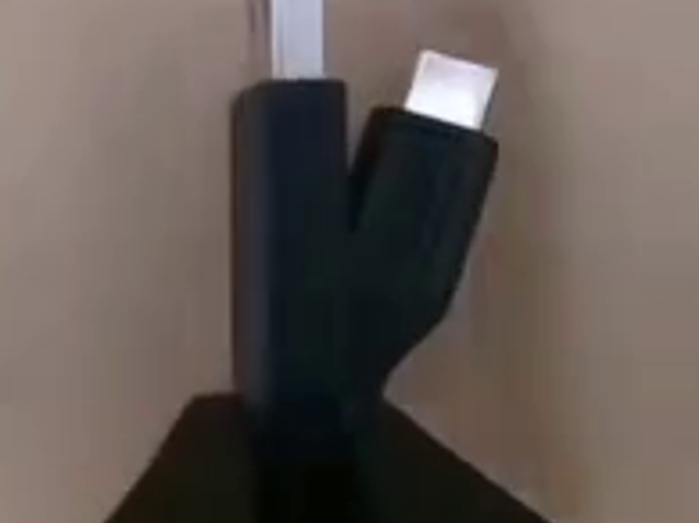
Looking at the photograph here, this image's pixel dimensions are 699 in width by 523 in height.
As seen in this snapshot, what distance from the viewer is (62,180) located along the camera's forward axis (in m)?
0.112

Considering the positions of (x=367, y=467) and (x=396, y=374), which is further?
(x=396, y=374)

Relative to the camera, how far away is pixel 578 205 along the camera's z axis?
115mm

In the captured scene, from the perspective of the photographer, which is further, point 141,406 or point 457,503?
point 141,406

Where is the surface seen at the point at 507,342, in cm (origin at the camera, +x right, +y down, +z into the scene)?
(1.5, 0.8, 11.6)

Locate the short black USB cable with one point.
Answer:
[288,191]

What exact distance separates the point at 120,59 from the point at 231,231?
22mm

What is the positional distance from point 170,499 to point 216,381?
33mm

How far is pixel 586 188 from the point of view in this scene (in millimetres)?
115

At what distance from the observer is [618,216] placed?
11.6 centimetres

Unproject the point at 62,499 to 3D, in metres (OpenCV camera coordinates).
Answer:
(-0.029, 0.024, 0.114)

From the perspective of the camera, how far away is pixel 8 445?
114 mm

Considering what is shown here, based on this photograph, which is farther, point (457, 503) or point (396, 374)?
point (396, 374)

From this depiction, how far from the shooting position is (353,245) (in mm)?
103

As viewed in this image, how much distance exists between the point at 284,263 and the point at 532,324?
0.029m

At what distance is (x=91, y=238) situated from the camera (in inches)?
4.43

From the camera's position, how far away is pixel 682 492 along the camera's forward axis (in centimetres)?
11.9
